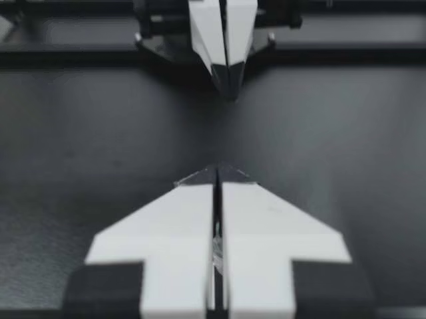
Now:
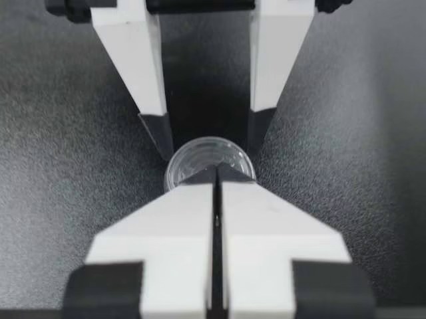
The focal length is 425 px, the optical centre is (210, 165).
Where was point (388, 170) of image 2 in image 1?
[350, 235]
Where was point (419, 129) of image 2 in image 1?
[368, 211]
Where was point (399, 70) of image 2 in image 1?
[353, 178]
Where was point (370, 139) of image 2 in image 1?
[337, 217]
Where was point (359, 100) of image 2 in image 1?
[328, 196]
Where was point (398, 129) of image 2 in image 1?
[354, 211]
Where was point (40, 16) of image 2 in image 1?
[126, 154]
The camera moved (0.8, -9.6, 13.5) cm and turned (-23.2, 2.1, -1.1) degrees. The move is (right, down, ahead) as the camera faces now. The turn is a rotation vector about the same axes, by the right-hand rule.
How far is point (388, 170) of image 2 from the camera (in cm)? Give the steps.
In image 1: (350, 235)
Lens distortion: small
Corrected for the turn = (350, 235) rotated by (23.2, -2.1, 1.1) degrees = (335, 63)
Shift in y = 63 - 170 = -107 px
Pixels from centre = 63 - 165 = -102 px
Depth = (focal length * move down - pixels from centre * move ahead) / shift = (425 * (-9.6) - (-102) * 13.5) / (-107) = (-4080 - (-1377)) / (-107) = -2703 / (-107) = 25.3 cm
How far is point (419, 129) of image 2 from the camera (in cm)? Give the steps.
In image 1: (368, 211)
Lens distortion: small
Corrected for the turn = (368, 211) rotated by (23.2, -2.1, 1.1) degrees = (357, 38)
Shift in y = 38 - 129 = -91 px
Pixels from centre = 38 - 165 = -127 px
Depth = (focal length * move down - pixels from centre * move ahead) / shift = (425 * (-9.6) - (-127) * 13.5) / (-91) = (-4080 - (-1714.5)) / (-91) = -2365.5 / (-91) = 26.0 cm
